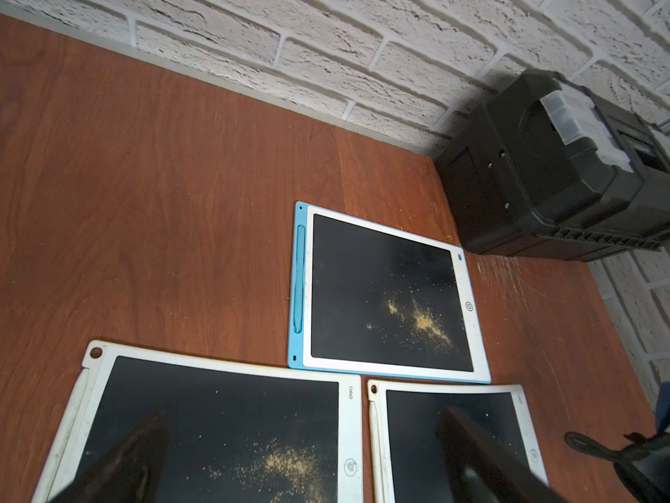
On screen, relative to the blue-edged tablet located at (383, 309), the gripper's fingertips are lower.
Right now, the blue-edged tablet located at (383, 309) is 10.6 in from the gripper tips.
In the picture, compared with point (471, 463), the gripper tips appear higher.
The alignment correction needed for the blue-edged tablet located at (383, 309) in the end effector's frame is 3.8 in right and 4.8 in down.
